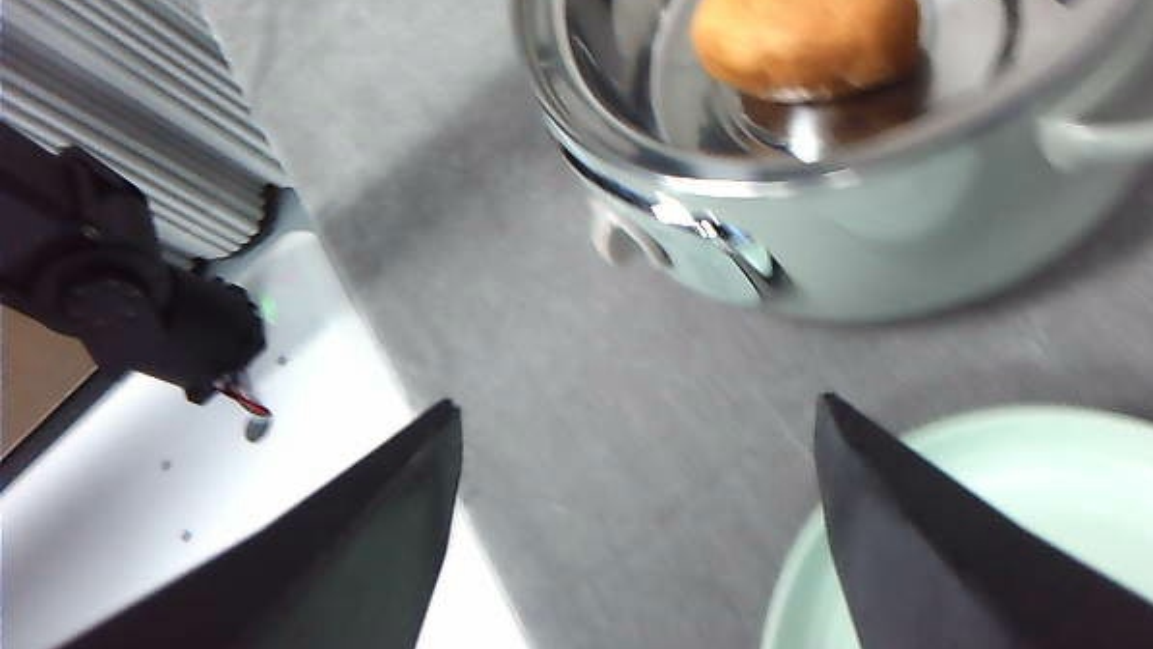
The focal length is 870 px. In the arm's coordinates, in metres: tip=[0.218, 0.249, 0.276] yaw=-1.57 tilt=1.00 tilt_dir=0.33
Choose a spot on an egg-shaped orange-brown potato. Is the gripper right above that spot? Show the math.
Egg-shaped orange-brown potato: pixel (806, 18)
Going straight down, the gripper lands at: (945, 629)
Gap right in the picture ≈ 0.002 m
Gap up in the picture ≈ 0.201 m
Picture right, in the arm's axes = (cos(yaw), sin(yaw)) = (cos(-1.57), sin(-1.57)) = (0.001, -1.000)
Picture up, in the arm's axes = (-sin(yaw), cos(yaw)) = (1.000, 0.001)
Move = gap right · picture right + gap up · picture up = 0.002 · (0.001, -1.000) + 0.201 · (1.000, 0.001) = (0.201, -0.002) m
Goal = tip + move = (0.218, 0.249) + (0.201, -0.002) = (0.419, 0.247) m
Distance to move = √(0.201² + (-0.002)²) = 0.201 m
Lined up (within 0.02 m)? 0.201 ≥ 0.02, so no
